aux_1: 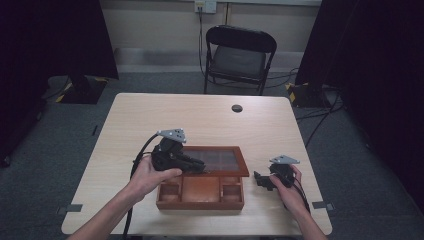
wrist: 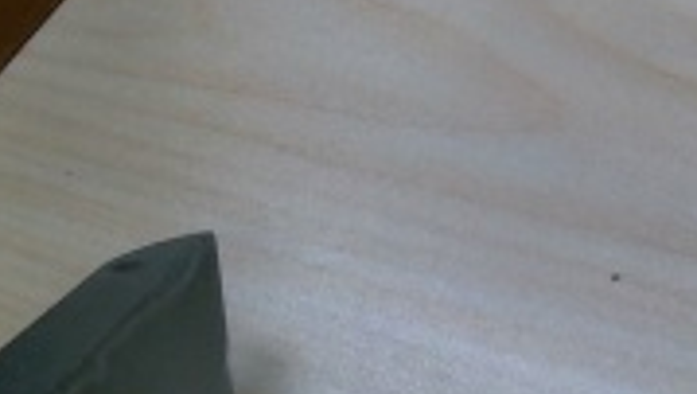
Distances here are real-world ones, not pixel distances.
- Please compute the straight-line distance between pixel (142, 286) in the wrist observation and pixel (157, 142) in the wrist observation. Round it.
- 5 cm
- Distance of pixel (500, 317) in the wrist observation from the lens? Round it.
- 10 cm
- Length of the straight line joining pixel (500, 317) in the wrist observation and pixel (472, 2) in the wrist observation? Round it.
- 5 cm
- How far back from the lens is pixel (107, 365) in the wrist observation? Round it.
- 7 cm
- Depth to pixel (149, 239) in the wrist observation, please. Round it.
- 12 cm
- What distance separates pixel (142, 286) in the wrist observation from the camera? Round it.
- 8 cm
